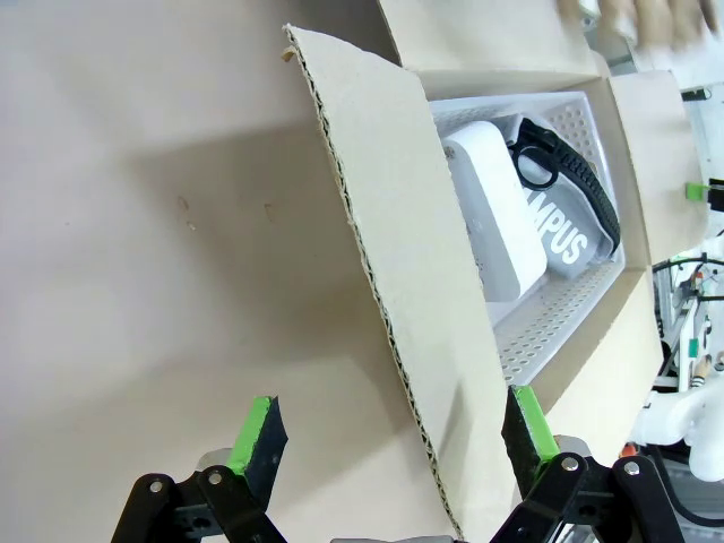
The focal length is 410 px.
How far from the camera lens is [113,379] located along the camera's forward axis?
201 millimetres

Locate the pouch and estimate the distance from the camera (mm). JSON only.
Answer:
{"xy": [567, 232], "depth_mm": 388}

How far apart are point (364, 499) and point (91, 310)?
9.63 inches

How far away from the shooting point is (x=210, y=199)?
239 mm

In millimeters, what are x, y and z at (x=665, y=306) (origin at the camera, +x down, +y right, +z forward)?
(122, 1306, 1428)

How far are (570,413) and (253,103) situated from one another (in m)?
0.334

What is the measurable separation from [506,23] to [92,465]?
1.392 ft

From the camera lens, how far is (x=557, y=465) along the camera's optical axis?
85 millimetres

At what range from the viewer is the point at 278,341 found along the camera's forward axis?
26.4 centimetres

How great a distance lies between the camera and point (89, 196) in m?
0.196

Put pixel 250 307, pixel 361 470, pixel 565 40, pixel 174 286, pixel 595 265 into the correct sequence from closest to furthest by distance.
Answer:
1. pixel 174 286
2. pixel 250 307
3. pixel 361 470
4. pixel 565 40
5. pixel 595 265

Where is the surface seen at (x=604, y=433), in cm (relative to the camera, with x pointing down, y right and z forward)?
(15.1, 23.4, 32.9)

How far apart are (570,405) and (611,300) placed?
173 millimetres

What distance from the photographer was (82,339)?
192 mm

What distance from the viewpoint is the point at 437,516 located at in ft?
1.137

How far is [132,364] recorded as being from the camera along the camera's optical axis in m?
0.209

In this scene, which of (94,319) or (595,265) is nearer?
(94,319)
